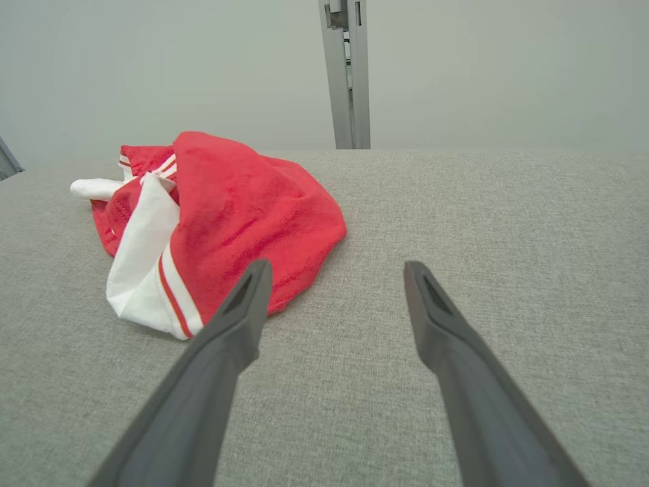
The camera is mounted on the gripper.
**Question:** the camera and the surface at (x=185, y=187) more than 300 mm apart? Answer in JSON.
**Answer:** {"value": false}

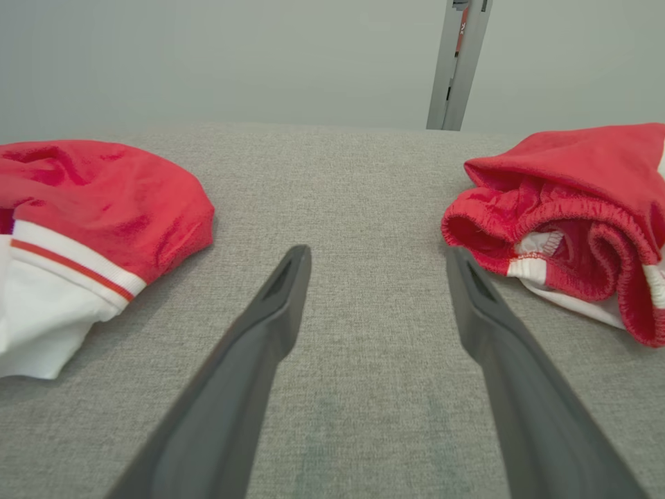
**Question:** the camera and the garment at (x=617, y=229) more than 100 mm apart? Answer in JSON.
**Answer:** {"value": true}

